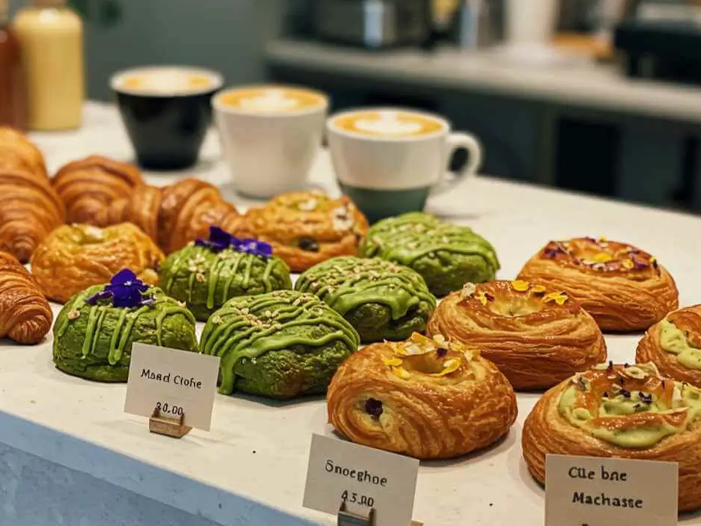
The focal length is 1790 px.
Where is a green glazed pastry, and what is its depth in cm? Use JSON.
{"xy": [276, 344], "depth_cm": 113.1}
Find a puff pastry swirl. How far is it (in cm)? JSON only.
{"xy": [632, 426], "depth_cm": 103.3}
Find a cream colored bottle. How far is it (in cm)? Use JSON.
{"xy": [51, 50], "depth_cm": 171.3}
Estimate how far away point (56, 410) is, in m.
1.126
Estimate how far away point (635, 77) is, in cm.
210.1
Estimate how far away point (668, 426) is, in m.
1.031
